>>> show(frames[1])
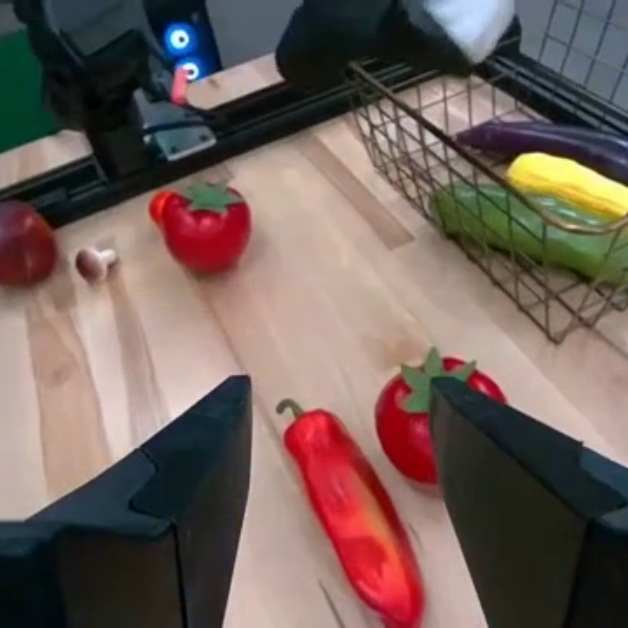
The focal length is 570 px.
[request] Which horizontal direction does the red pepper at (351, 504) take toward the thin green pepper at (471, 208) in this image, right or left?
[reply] Right
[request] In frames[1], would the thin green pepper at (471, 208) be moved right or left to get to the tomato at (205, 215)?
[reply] Left
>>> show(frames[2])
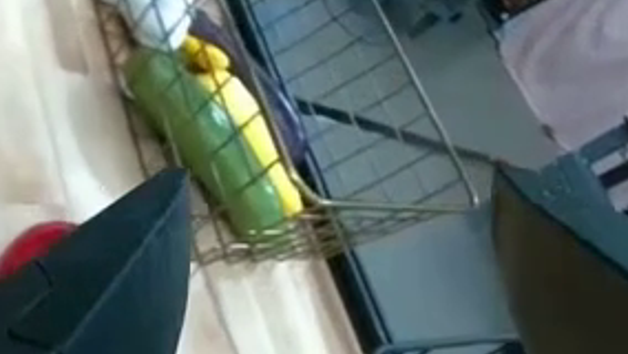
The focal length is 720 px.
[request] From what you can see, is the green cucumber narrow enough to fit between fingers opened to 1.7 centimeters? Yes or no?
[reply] No
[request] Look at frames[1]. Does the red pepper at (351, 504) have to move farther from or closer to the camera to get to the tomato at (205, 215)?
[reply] Farther
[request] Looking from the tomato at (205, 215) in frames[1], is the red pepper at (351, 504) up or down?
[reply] Down
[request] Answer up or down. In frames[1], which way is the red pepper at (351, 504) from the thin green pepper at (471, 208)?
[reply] Down
